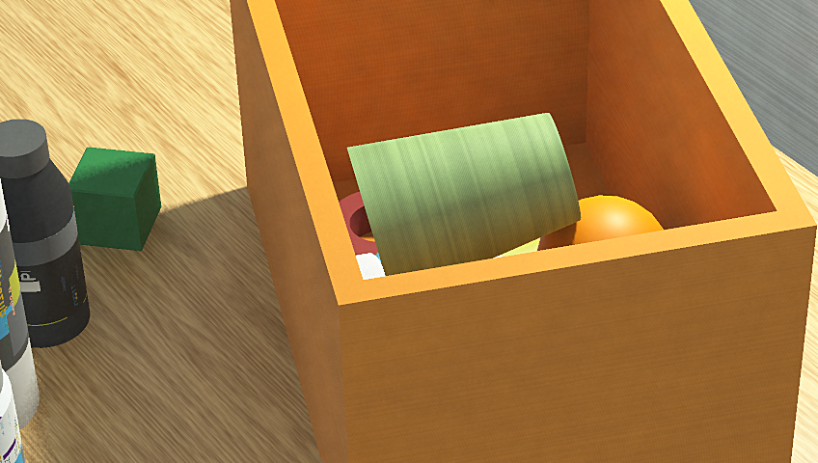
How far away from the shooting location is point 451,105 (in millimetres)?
1219

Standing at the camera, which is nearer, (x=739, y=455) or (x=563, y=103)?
(x=739, y=455)

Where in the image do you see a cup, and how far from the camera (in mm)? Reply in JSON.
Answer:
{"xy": [465, 192], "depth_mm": 960}

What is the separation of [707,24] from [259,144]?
0.54 metres

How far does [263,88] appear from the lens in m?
1.06

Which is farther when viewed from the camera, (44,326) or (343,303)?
(44,326)

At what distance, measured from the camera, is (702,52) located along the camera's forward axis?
102.9 cm

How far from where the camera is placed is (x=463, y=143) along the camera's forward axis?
0.97m

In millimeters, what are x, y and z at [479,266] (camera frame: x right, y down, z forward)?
(29, 14, 919)

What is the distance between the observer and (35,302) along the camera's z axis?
1.12 metres

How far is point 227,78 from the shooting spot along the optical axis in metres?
1.32

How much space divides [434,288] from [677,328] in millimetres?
112

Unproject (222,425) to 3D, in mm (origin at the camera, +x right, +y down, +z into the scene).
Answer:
(-90, 93, 1095)

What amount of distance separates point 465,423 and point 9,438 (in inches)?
7.68

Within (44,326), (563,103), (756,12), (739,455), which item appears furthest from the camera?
(756,12)

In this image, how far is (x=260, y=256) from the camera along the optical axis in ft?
3.91

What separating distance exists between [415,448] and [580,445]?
0.07 m

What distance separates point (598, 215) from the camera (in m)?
1.00
